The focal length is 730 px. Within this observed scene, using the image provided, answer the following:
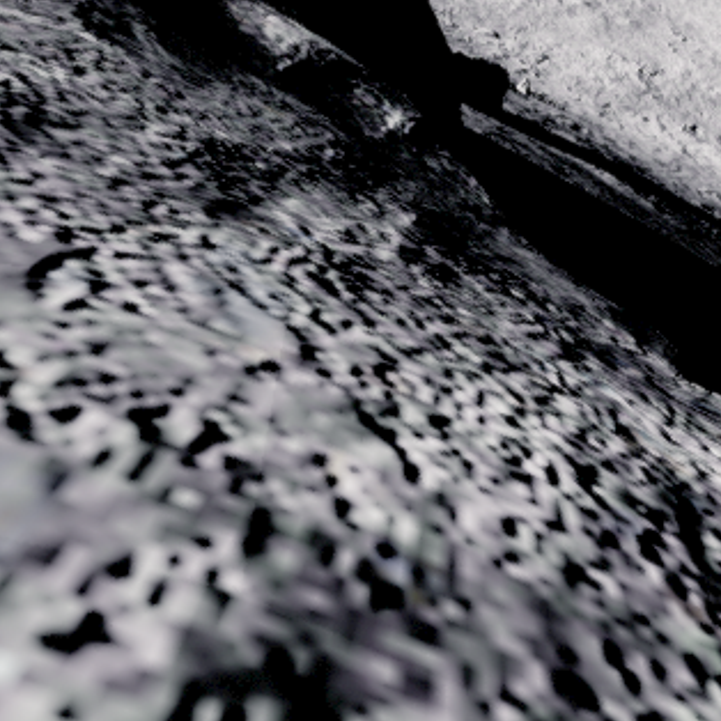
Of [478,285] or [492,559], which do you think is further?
[478,285]

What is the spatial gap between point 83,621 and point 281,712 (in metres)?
0.14

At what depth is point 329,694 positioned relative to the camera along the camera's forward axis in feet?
1.56

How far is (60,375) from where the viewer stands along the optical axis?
2.32 ft

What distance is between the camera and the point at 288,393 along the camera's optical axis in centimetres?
84

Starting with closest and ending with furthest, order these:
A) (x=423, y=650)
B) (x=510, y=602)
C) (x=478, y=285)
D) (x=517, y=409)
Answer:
(x=423, y=650)
(x=510, y=602)
(x=517, y=409)
(x=478, y=285)

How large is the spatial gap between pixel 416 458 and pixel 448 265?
934 mm

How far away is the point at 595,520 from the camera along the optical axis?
0.85 m

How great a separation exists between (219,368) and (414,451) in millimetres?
238

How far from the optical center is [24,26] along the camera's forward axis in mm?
1835

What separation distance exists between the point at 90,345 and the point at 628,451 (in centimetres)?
76

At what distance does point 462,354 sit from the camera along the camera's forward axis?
3.87 ft

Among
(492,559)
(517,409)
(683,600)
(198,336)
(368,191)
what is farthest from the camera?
(368,191)

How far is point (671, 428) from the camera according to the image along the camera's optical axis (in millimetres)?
1302

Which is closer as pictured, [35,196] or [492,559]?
[492,559]

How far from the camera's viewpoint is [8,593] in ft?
1.50

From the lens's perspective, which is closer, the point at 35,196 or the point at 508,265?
the point at 35,196

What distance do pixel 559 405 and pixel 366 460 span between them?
1.58 ft

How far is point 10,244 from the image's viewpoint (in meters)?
0.92

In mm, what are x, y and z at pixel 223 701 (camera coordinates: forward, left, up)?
(440, 88, -220)

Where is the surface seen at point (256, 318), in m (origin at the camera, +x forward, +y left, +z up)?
(0.99, 0.14, 0.05)

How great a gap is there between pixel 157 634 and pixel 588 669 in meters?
0.38

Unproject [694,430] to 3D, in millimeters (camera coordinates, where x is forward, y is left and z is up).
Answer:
(1342, -604, -134)
